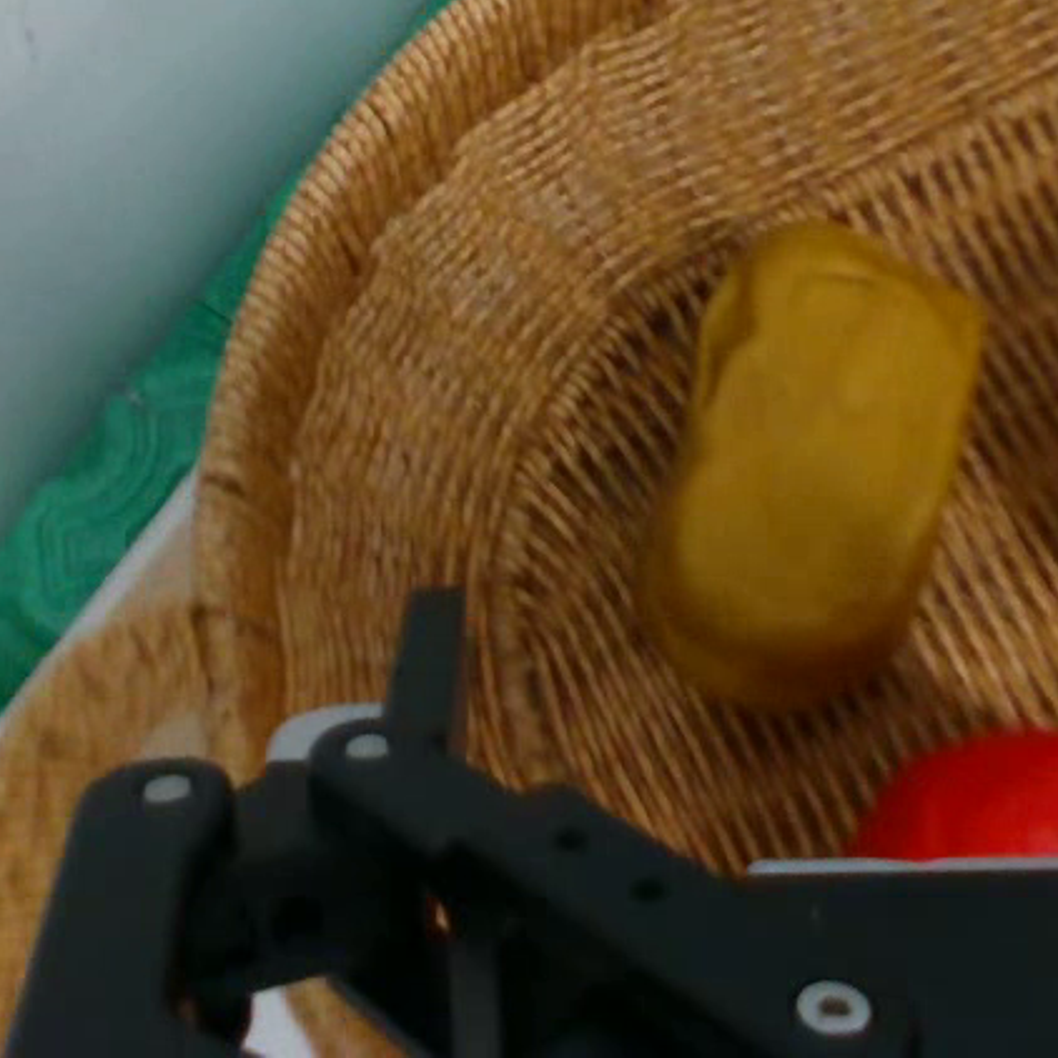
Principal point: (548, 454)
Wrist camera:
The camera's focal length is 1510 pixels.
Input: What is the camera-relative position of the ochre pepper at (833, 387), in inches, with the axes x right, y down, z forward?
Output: [2.0, -0.5, 10.7]
